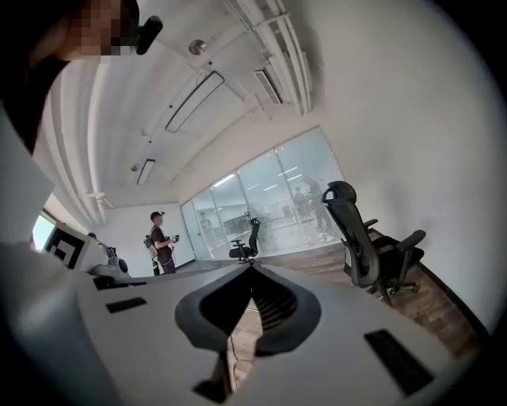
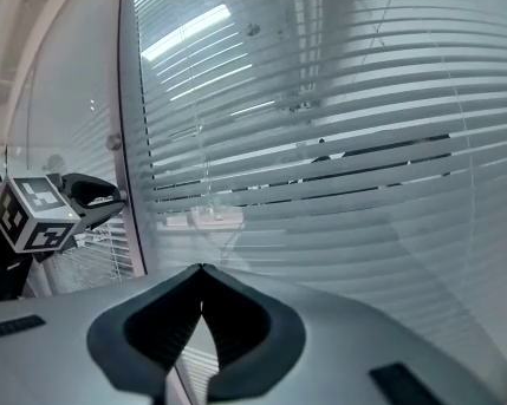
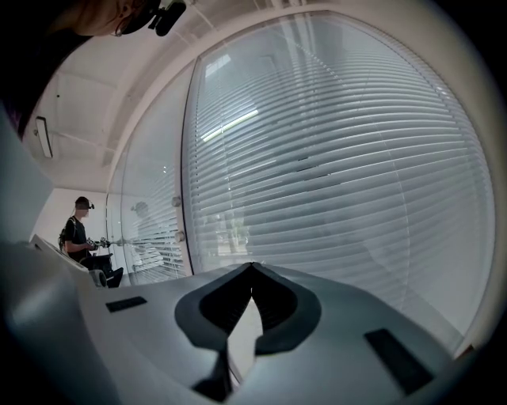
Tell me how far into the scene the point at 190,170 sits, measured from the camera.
0.37 m

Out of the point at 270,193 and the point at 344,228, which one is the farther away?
the point at 270,193

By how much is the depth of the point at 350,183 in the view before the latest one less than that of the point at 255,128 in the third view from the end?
2.55 m

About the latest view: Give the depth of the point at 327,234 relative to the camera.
0.20 m

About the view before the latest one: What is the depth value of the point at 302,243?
0.25 m

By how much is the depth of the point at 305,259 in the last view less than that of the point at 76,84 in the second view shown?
0.11 m

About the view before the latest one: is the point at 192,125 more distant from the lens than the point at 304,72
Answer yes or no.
yes

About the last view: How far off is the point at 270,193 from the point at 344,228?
0.16 m

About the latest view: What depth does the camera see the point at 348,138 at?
0.19 m

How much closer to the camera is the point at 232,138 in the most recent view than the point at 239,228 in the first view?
2.91 m

